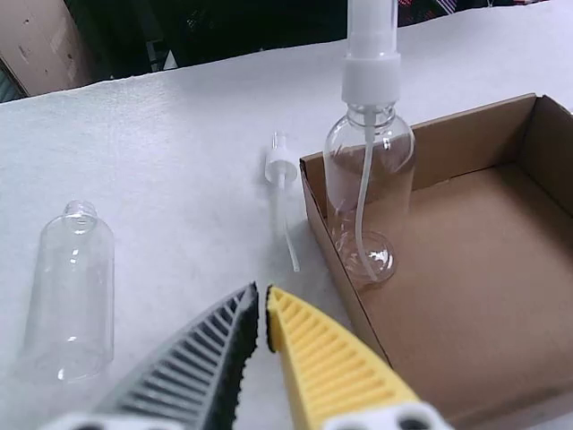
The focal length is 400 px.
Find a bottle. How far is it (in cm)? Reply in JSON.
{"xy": [369, 150], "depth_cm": 17.0}
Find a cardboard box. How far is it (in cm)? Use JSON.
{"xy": [470, 320], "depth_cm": 20.9}
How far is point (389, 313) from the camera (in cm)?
21.8
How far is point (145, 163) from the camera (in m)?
0.326
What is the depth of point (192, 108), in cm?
37.1
